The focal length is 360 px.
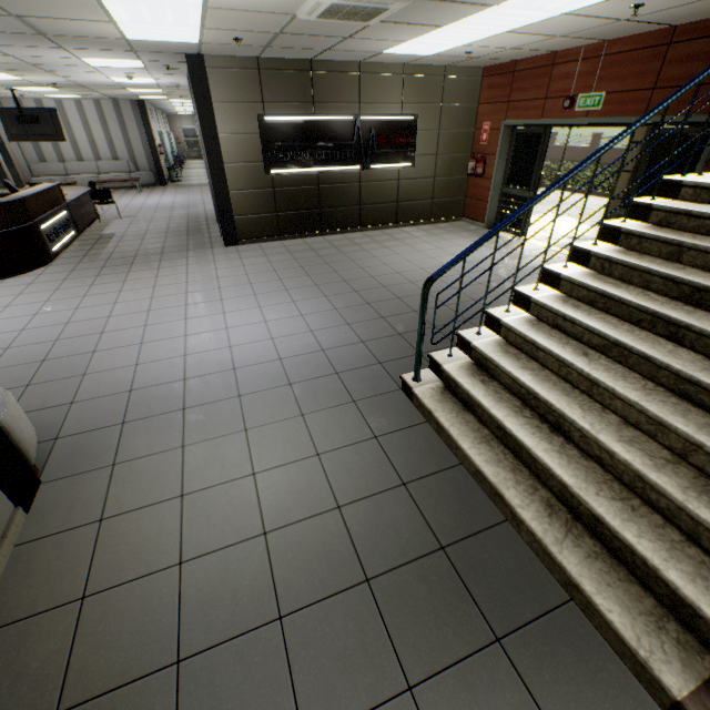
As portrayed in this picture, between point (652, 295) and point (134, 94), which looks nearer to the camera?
point (652, 295)

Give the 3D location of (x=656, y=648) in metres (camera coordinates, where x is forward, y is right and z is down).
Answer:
(1.61, 1.37, 1.33)

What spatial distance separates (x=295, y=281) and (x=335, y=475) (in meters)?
4.10

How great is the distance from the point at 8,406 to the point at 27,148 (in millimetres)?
18410

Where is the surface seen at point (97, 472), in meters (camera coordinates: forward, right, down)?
(2.70, -1.96, 0.89)

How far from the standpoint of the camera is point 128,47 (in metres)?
5.54

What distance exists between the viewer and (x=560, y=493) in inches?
88.2

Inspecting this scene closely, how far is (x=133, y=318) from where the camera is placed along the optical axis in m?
4.90

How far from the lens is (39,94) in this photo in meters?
12.3

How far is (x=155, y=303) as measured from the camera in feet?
17.5

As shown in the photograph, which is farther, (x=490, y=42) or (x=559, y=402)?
(x=490, y=42)

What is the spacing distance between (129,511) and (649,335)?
388 cm

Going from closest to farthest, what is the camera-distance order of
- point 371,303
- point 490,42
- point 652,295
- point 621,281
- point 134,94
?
1. point 652,295
2. point 621,281
3. point 371,303
4. point 490,42
5. point 134,94

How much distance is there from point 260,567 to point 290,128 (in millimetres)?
7754

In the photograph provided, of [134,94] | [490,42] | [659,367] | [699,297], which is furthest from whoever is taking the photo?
[134,94]

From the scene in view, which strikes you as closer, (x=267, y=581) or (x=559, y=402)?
(x=267, y=581)

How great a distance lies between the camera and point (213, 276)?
6270 millimetres

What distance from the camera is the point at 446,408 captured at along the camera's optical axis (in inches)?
118

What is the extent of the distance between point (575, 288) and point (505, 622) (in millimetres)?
2621

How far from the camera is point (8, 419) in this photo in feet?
7.94

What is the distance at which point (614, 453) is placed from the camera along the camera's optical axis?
213cm

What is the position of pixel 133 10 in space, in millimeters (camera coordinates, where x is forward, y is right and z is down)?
(3865, -2410, -3750)

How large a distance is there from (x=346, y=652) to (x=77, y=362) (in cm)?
406
